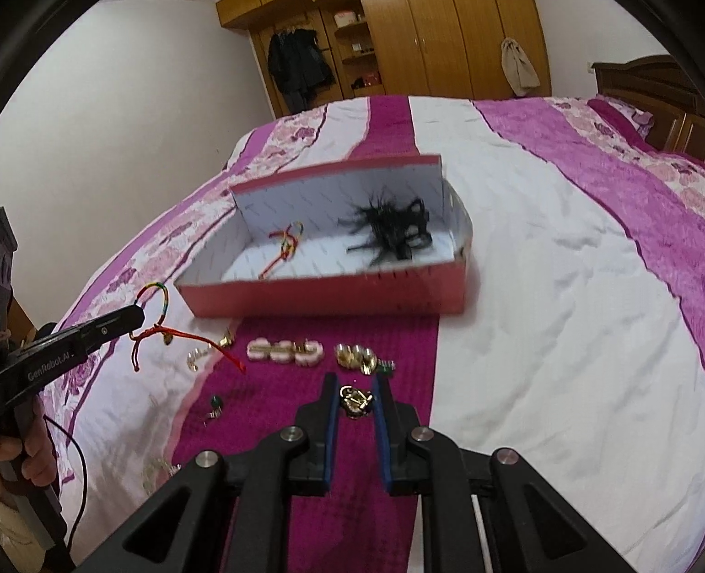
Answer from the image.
Question: Does the spot at pixel 364,458 fall at a range of less than 30cm from the camera? Answer yes or no.
Answer: Yes

Question: Which is at less depth: the spot at pixel 347,84 or the spot at pixel 358,538?
Answer: The spot at pixel 358,538

Question: Which of the spot at pixel 383,270 or the spot at pixel 404,239 is the shorter distance from the camera?
Answer: The spot at pixel 383,270

Question: I'm wondering how far the spot at pixel 347,84 is from the spot at pixel 404,239.
Answer: 306.6cm

Question: The spot at pixel 153,376 — depth?
Answer: 20.9cm

Question: Could you estimate how far the spot at pixel 166,119 is from the camera?
Answer: 147.2cm

Question: Using depth, how far is the spot at pixel 166,119 from the spot at pixel 358,538?
Answer: 240.3cm

